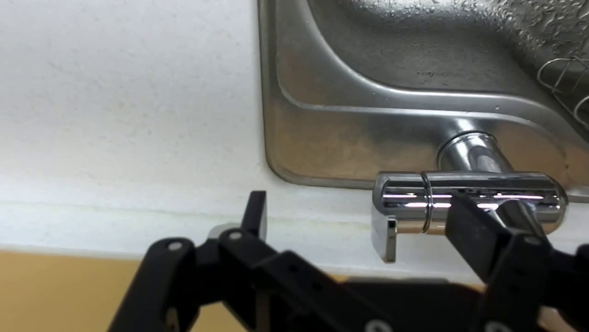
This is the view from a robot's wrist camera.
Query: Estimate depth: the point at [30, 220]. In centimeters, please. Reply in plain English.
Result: The scene depth at the point at [30, 220] is 36.1 cm.
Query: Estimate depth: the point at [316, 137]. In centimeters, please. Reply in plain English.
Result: The scene depth at the point at [316, 137] is 30.5 cm.
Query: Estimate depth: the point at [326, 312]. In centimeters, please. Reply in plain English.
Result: The scene depth at the point at [326, 312] is 7.4 cm.
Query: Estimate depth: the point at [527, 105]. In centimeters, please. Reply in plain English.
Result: The scene depth at the point at [527, 105] is 28.3 cm.
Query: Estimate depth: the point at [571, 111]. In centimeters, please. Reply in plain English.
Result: The scene depth at the point at [571, 111] is 36.1 cm.
